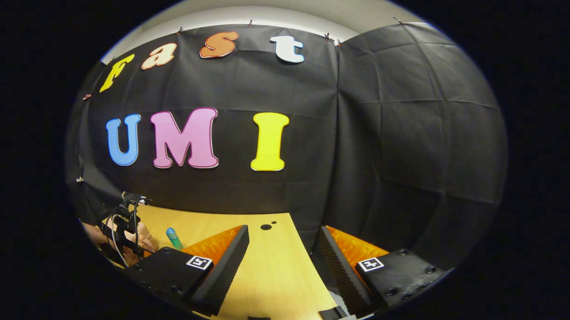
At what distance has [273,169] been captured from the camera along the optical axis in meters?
0.740

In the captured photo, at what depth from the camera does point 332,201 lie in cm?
82.1

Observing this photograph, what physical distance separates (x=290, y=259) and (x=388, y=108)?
0.837 metres

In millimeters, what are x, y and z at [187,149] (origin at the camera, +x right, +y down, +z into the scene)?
(-457, -60, 599)

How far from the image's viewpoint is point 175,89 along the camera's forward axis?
52.2cm

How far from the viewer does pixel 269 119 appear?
690 mm

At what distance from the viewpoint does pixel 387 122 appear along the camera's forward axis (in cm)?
56.3

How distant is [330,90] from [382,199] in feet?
2.396

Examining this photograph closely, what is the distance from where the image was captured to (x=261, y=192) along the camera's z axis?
0.752 meters

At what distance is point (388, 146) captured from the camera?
1.865ft

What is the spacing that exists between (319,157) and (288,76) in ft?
1.754

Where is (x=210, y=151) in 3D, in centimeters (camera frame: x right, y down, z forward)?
(-34.0, -4.6, 63.4)

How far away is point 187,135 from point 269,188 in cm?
50.9

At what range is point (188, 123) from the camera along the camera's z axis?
1.886ft

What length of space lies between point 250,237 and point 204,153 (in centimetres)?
48.0

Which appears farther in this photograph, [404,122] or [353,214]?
[353,214]

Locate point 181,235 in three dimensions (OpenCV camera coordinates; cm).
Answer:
(-46.5, 38.1, 47.6)

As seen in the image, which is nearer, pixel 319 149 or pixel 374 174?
pixel 374 174

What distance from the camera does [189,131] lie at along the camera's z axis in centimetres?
58.4

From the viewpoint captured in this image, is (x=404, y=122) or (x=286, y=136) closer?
(x=404, y=122)

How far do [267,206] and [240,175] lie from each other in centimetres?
24.9
